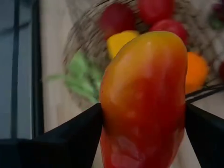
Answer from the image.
To center the fruit located at (144,97) on the tool axis, the gripper moves 0.00 m left and 0.02 m up.
